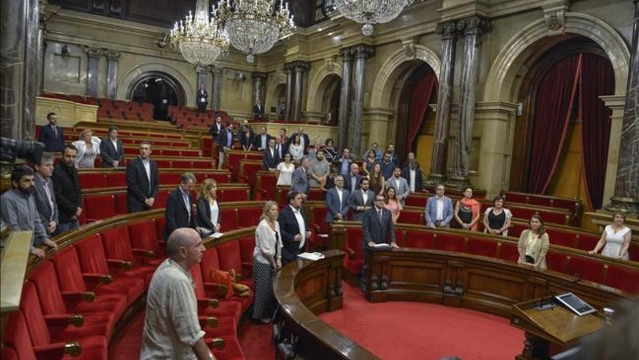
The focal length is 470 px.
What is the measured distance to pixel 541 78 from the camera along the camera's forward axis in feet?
29.6

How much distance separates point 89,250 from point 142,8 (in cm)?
1564

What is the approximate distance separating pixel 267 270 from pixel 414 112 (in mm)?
8786

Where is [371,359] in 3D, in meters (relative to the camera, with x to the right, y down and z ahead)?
(0.26, 0.88, 2.32)

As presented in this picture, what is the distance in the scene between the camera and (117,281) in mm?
3879

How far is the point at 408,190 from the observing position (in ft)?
24.5

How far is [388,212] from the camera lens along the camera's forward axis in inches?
214

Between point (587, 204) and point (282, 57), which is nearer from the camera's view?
point (587, 204)

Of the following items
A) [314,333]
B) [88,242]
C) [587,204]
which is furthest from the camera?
[587,204]

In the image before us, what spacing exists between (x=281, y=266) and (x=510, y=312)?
8.09 feet

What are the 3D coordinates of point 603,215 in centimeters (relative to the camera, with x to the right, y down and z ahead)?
(406, 51, 677)

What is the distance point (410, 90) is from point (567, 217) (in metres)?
5.81

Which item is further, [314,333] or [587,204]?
[587,204]

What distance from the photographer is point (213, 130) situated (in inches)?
439

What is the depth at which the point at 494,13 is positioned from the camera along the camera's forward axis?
9055 millimetres

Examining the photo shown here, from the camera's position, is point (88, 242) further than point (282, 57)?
No

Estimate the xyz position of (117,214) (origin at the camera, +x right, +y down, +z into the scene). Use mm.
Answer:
(-2403, 413, 5645)

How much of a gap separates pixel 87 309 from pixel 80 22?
605 inches

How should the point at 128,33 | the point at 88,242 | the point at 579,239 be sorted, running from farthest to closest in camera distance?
the point at 128,33 > the point at 579,239 > the point at 88,242

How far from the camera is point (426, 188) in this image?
9.73 meters

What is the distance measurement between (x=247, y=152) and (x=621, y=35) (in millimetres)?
7023

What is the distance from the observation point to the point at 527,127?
9250 mm

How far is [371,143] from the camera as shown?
12.5m
